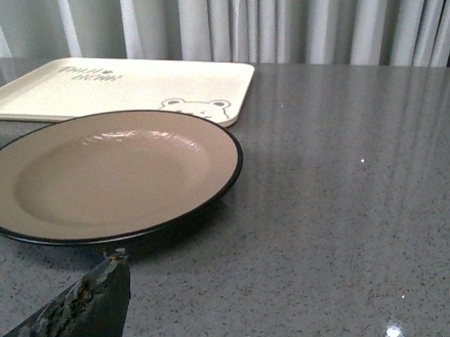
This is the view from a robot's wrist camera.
lens-to-taupe plate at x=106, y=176 distance (cm):
38.9
the taupe plate left or right of hand:
left
